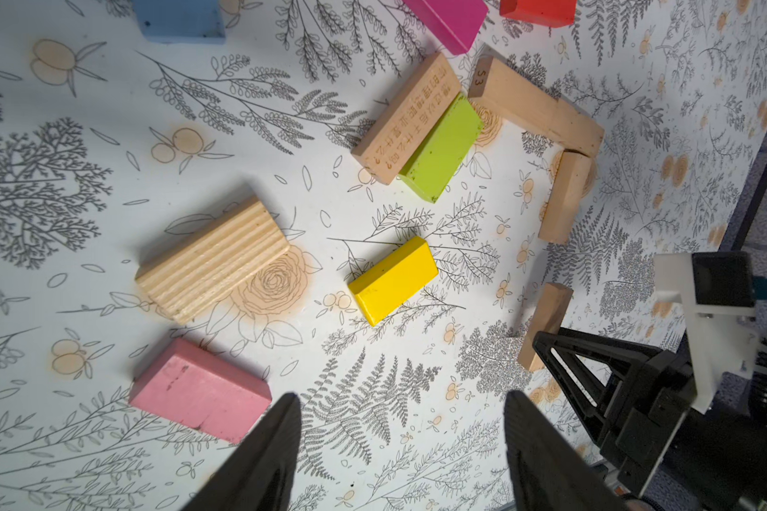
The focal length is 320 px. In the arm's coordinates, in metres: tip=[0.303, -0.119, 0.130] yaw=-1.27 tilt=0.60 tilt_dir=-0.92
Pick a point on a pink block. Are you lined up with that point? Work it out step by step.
Pink block: at (200, 397)
Spot straight below the gripper: (295, 272)
Gap right in the image ≈ -0.055 m
Gap up in the image ≈ -0.046 m
Image right, in the arm's axes = (cos(yaw), sin(yaw)) = (cos(-1.27), sin(-1.27)) = (0.296, -0.955)
Image up, in the arm's axes = (-sin(yaw), cos(yaw)) = (0.955, 0.296)
Move = gap right * image right + gap up * image up = -0.055 * (0.296, -0.955) + (-0.046) * (0.955, 0.296) = (-0.060, 0.039) m
New position = tip + move = (0.303, -0.119) + (-0.060, 0.039) = (0.243, -0.080) m
Distance to move = sqrt((-0.060)^2 + 0.039^2) = 0.072 m
Lined up (within 0.02 m)? 0.072 >= 0.02, so no
